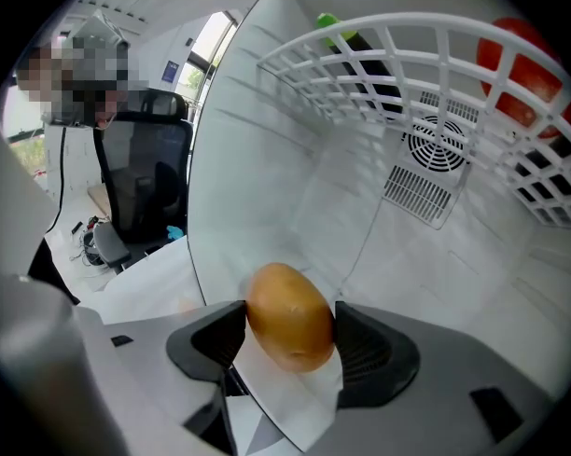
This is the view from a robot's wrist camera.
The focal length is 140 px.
Query: Any idea how far the golden-brown oval potato at pixel (289, 314) is from point (299, 312) (centimetres)? Digits only.
Result: 0.7
Query: What is the distance between the camera and the golden-brown oval potato at pixel (289, 314) (centimetres)? Digits only.
Result: 9.0
Query: If I'm looking through this camera, how far away is point (347, 297) (centimetres)? Digits only.
Result: 22.2
Query: Could you work out the distance between point (354, 141) and point (228, 214) (centimetres)? Digits only.
Result: 23.7
